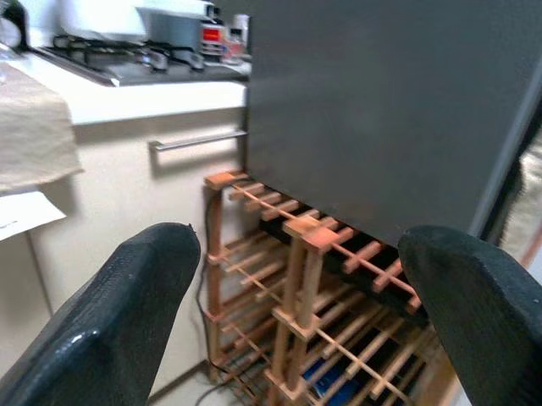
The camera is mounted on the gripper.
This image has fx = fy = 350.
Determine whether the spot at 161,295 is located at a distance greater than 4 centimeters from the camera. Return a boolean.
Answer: true
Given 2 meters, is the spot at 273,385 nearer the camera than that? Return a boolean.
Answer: true
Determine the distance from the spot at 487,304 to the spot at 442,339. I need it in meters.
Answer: 0.021 meters
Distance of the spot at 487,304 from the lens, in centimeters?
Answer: 6.7 centimeters
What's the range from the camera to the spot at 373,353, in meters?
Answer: 0.604 meters
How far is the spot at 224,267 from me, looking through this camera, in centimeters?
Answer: 77.9 centimeters
